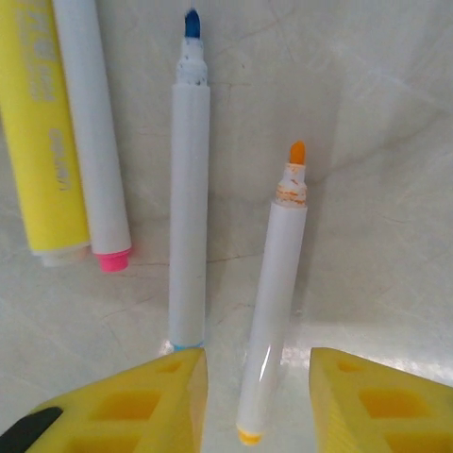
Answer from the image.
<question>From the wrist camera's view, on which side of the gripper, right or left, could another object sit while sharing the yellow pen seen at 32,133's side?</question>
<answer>left</answer>
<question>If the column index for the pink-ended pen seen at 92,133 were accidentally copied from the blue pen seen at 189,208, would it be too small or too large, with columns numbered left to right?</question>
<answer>too large</answer>
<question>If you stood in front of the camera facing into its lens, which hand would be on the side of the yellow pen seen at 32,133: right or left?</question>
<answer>right</answer>
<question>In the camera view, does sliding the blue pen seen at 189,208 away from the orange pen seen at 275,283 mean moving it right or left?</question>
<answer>left</answer>
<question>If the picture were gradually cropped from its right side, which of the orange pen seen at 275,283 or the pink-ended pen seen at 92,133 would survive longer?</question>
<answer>the pink-ended pen</answer>
